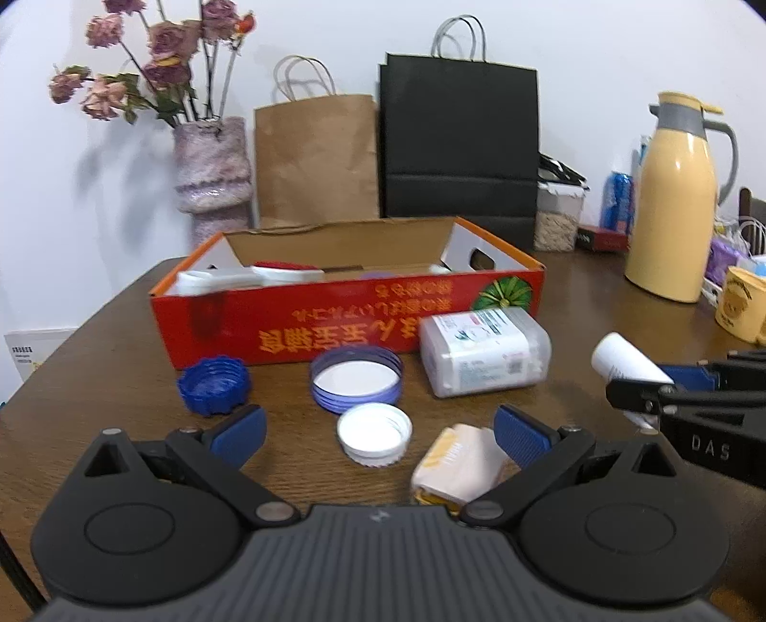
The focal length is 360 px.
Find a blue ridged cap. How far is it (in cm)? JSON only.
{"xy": [214, 385], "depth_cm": 23.8}
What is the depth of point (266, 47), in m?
0.479
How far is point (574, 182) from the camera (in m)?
0.537
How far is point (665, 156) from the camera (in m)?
0.344
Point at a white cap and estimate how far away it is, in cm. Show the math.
Pixel: (373, 433)
Edge pixels: (337, 430), (409, 439)
Span in the image = √((409 − 337)² + (439 − 430)²) = 73 px
Real span ≈ 4.1 cm
Distance = focal length × real span ÷ span in the image = 360 × 4.1 ÷ 73 = 20.2 cm
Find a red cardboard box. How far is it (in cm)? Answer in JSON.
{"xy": [360, 305], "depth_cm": 26.7}
